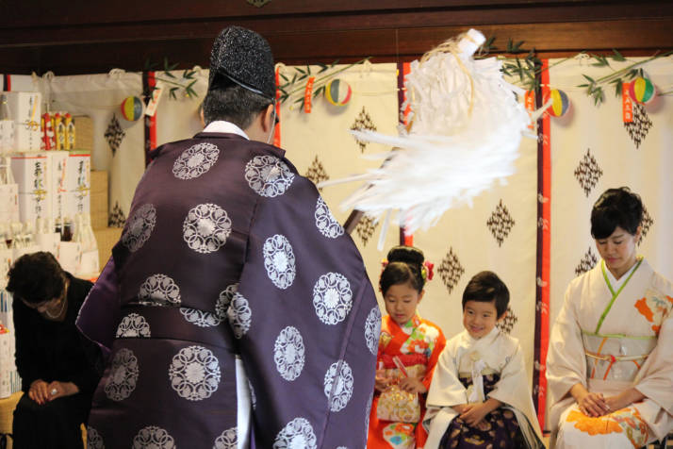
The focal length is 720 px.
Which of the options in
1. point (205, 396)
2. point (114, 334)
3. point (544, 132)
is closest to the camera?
point (205, 396)

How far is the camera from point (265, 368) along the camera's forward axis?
5.59ft

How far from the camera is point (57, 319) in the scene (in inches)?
157

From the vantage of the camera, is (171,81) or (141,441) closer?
(141,441)

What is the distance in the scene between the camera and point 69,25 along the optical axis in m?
4.35

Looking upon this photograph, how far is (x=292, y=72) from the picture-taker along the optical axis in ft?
17.1

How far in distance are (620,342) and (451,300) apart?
59.6 inches

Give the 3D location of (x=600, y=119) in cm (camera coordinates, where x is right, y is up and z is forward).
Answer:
(182, 72, 496)

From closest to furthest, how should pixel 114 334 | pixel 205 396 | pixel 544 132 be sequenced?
pixel 205 396 → pixel 114 334 → pixel 544 132

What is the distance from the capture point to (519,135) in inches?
80.4

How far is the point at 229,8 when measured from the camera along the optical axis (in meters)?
4.16

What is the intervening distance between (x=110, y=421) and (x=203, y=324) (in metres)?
0.34

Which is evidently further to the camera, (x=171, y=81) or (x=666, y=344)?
(x=171, y=81)

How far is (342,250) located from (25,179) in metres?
3.62

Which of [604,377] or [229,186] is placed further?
[604,377]

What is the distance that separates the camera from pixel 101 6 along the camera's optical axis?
431cm

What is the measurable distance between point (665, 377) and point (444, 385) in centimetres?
113

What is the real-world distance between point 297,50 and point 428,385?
2557mm

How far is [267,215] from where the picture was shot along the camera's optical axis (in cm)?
176

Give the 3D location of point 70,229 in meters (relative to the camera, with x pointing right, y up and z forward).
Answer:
(-1.90, -0.04, 5.14)

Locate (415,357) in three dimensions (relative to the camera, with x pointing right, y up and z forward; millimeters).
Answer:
(451, -758, 4133)

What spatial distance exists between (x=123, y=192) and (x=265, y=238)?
4.23 metres

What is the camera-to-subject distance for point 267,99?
6.34 ft
